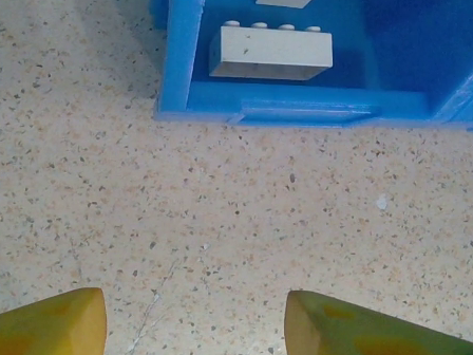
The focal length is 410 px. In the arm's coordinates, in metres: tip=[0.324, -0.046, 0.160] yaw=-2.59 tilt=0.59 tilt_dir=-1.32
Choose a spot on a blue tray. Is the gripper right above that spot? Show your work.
Blue tray: pixel (419, 2)
Going straight down, the gripper lands at: (145, 243)
Error right in the image ≈ 0.142 m
Error up in the image ≈ 0.132 m
Image right, in the arm's axes = (cos(yaw), sin(yaw)) = (cos(-2.59), sin(-2.59)) = (-0.852, -0.524)
Image up, in the arm's axes = (-sin(yaw), cos(yaw)) = (0.524, -0.852)
Move = error right * image right + error up * image up = 0.142 * (-0.852, -0.524) + 0.132 * (0.524, -0.852) = (-0.052, -0.187) m
Target = tip + move = (0.324, -0.046) + (-0.052, -0.187) = (0.272, -0.233) m
Length of the move = sqrt((-0.052)^2 + (-0.187)^2) = 0.194 m
Lined up (within 0.02 m)? 0.194 >= 0.02, so no
